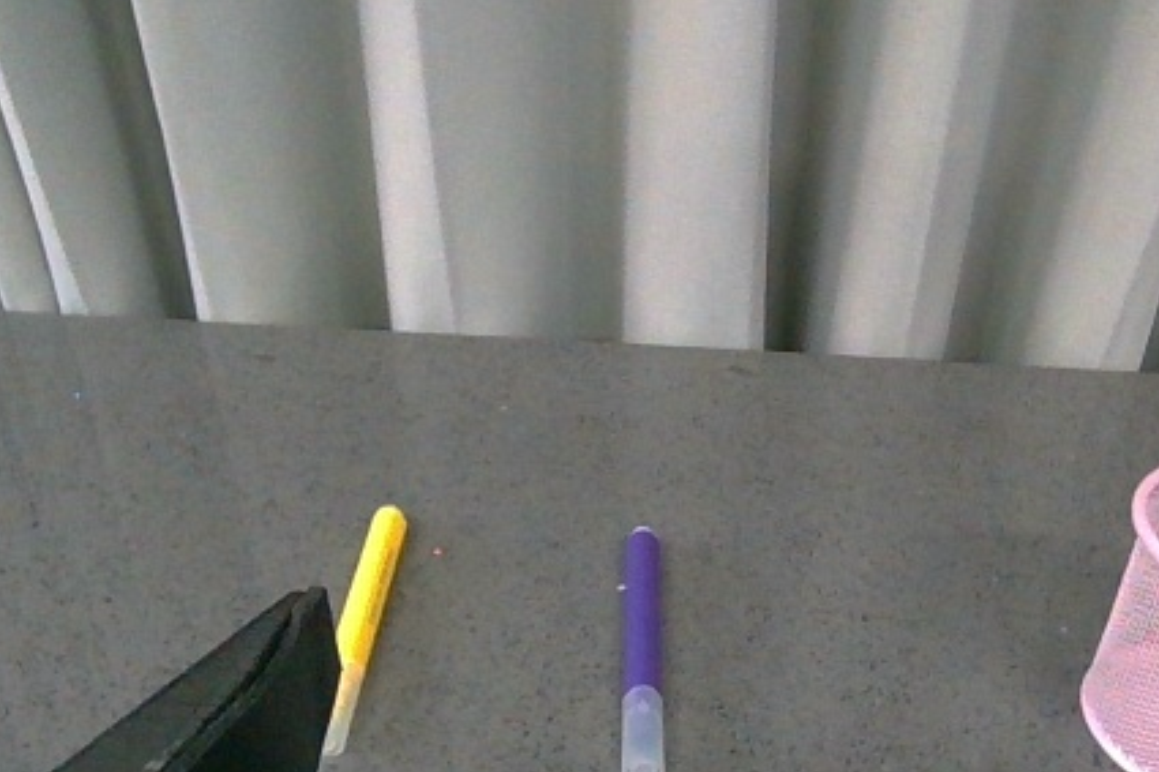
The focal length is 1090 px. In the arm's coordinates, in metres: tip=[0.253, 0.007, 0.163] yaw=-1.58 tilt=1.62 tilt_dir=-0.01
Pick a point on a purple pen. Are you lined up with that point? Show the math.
Purple pen: at (644, 710)
Spot straight below the gripper: below the image
Offset right in the image: about -0.010 m
Offset up in the image: about 0.229 m
Image right, in the arm's axes = (cos(yaw), sin(yaw)) = (cos(-1.58), sin(-1.58)) = (-0.009, -1.000)
Image up, in the arm's axes = (-sin(yaw), cos(yaw)) = (1.000, -0.009)
Move = offset right * image right + offset up * image up = -0.010 * (-0.009, -1.000) + 0.229 * (1.000, -0.009) = (0.229, 0.008) m
Goal = tip + move = (0.253, 0.007) + (0.229, 0.008) = (0.482, 0.015) m
Length of the move = sqrt(0.229^2 + 0.008^2) = 0.229 m
Lined up (within 0.02 m)? 0.229 >= 0.02, so no
